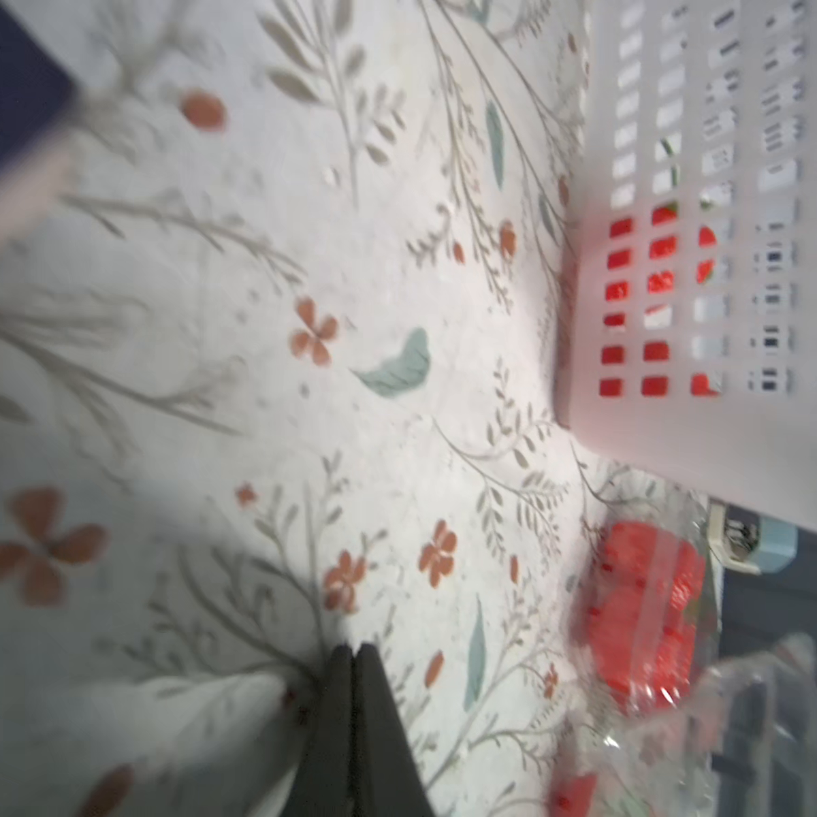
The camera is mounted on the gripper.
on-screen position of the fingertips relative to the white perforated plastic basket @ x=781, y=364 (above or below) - below
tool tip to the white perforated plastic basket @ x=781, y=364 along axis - 4.7 cm
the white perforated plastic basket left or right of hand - right
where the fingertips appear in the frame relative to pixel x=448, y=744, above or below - above
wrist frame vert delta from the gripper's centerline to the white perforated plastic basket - 4.5 cm up
